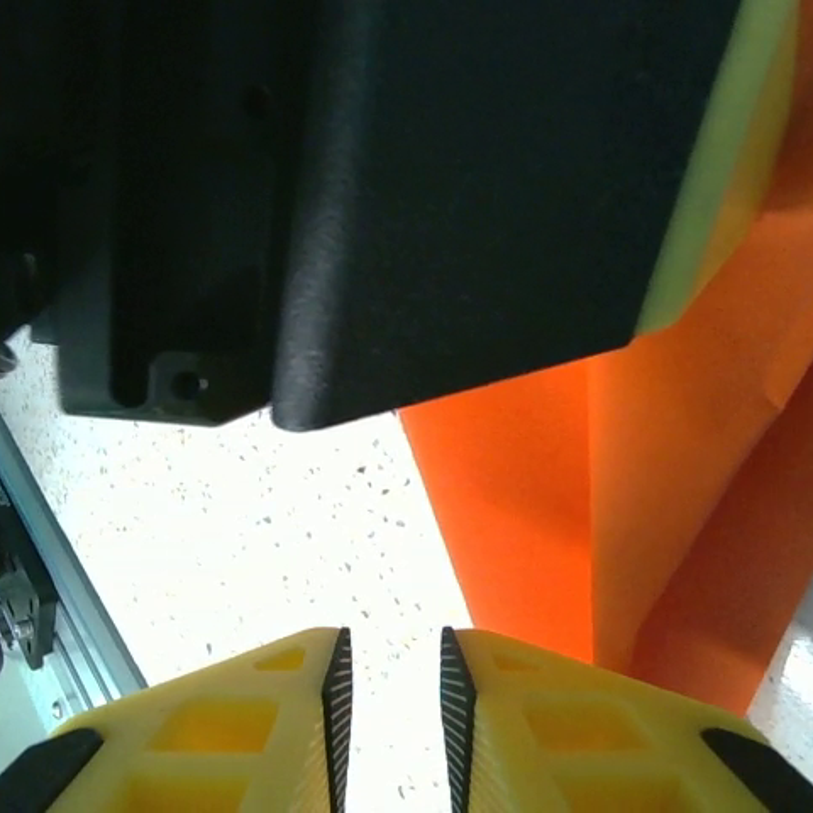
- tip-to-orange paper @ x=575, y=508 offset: Right: 3.3 centimetres / up: 0.2 centimetres / forward: 3.4 centimetres.
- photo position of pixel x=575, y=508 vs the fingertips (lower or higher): Higher.
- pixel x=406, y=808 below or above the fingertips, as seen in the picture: Below.
